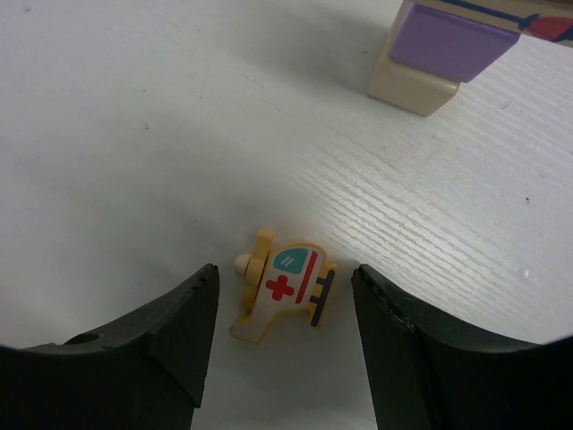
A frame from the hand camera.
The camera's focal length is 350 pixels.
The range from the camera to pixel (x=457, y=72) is 11.2 cm.
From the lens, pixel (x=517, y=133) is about 14.9 cm away.
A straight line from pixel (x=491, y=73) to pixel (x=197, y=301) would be 15.1 cm long.
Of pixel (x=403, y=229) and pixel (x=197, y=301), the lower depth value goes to pixel (x=197, y=301).
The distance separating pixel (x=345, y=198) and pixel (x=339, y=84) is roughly 4.9 cm.
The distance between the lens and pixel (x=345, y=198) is 15.1 cm.
